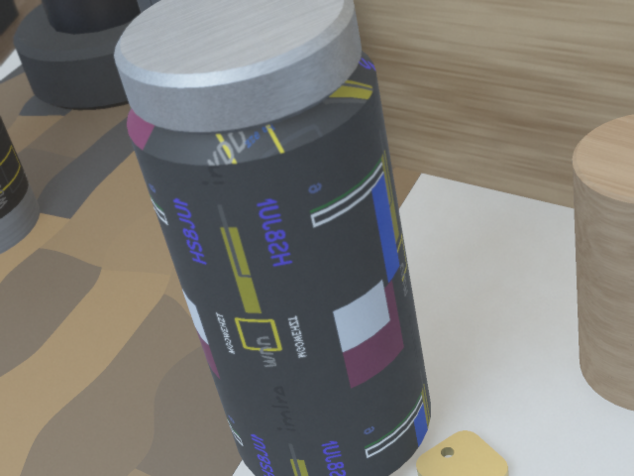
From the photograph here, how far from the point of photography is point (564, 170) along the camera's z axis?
369mm

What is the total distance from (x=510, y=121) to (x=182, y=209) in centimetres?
17.9

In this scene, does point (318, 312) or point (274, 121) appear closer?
point (274, 121)

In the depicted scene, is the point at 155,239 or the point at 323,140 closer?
the point at 323,140

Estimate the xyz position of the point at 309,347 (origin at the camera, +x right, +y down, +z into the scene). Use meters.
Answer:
(-0.002, 0.028, 0.248)

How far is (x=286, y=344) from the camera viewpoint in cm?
24.8

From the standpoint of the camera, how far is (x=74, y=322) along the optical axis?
37.8 centimetres

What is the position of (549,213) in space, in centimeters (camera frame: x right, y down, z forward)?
(8.9, -0.9, 37.8)

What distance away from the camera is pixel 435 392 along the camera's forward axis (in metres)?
0.316

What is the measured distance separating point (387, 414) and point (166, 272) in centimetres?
14.8

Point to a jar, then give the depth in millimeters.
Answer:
(282,226), 226 millimeters

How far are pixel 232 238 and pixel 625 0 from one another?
0.164 meters

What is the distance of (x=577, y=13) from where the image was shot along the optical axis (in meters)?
0.327

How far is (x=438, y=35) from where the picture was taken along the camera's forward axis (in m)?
0.367

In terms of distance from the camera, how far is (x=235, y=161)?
21.5cm

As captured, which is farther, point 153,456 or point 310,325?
point 153,456

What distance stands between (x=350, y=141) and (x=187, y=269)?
5.4 cm

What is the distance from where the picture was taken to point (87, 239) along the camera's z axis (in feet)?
1.384
